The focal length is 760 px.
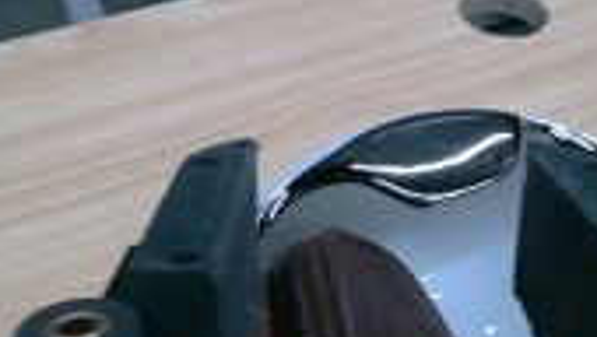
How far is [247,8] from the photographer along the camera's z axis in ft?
1.380

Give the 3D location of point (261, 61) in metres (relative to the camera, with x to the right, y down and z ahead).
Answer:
(-0.019, -0.055, 0.388)

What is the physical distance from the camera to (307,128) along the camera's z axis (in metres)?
0.353

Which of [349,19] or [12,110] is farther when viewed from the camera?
[349,19]

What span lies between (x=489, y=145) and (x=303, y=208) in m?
0.045

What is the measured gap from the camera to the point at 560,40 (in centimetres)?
40.3

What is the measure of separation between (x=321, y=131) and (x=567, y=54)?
14.4 centimetres

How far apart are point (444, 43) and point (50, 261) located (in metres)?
0.226

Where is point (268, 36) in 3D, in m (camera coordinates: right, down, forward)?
(-0.016, -0.070, 0.402)

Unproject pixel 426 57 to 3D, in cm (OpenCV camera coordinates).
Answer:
(6.6, -5.7, 39.2)

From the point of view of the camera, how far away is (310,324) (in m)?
0.130

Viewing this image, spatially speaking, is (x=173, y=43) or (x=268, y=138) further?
(x=173, y=43)

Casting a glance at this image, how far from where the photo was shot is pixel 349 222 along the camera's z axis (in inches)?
6.63

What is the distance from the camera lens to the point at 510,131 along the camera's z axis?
0.585ft

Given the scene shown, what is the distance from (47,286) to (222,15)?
187 mm

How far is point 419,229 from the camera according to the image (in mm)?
171

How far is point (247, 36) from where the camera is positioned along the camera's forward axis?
402 millimetres

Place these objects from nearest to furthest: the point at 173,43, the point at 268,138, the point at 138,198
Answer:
1. the point at 138,198
2. the point at 268,138
3. the point at 173,43

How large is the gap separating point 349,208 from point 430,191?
1.8cm

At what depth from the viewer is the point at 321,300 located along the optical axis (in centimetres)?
13.3

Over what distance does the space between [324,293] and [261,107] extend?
235 mm

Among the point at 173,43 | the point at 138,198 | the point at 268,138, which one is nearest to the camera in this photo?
the point at 138,198
